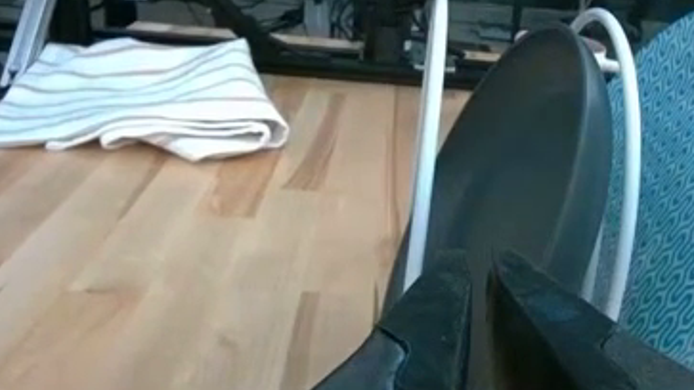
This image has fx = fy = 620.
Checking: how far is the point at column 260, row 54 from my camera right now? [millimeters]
770 millimeters from the camera.
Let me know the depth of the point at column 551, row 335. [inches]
Somewhere near 2.8 inches.
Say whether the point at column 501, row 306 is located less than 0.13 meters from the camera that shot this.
Yes.
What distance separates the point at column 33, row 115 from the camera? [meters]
Estimated at 0.592 meters.
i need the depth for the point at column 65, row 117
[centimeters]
Close to 58.5 centimeters.
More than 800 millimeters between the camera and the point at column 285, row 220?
No.
